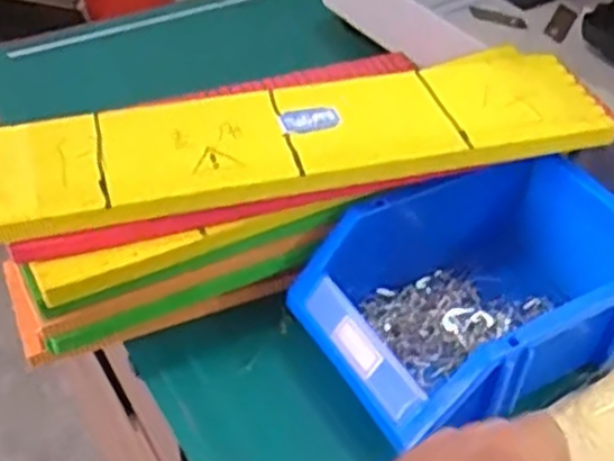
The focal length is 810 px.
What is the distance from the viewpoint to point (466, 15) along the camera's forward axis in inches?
24.74

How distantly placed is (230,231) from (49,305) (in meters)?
0.10

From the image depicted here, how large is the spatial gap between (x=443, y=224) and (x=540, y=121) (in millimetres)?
82

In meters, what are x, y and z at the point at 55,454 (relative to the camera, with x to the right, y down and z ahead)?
(-0.405, 0.361, 1.315)

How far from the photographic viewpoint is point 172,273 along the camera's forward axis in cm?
42.8

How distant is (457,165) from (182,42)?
47.4 cm

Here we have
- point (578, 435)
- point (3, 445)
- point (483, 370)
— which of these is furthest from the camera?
point (3, 445)

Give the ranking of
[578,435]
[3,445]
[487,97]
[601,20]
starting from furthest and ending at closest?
[3,445], [601,20], [487,97], [578,435]

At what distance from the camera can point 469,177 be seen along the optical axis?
468 mm

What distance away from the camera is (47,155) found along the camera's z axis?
42.9 centimetres

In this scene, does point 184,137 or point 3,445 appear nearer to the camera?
point 184,137

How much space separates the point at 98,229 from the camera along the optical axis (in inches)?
15.96

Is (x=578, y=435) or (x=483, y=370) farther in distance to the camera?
(x=578, y=435)

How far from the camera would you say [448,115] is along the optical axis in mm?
451

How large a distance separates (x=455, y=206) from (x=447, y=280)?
0.179 feet

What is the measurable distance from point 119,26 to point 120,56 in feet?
0.17

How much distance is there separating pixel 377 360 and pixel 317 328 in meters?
0.04

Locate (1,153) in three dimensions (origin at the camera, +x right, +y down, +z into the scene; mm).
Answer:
(-161, -41, 431)

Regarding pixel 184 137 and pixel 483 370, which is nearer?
pixel 483 370

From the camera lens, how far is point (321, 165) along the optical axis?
0.42 meters

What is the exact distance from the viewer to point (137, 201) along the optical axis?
404mm

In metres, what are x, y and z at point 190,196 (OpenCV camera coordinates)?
(-0.059, -0.017, 0.410)

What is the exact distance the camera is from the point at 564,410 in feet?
1.42
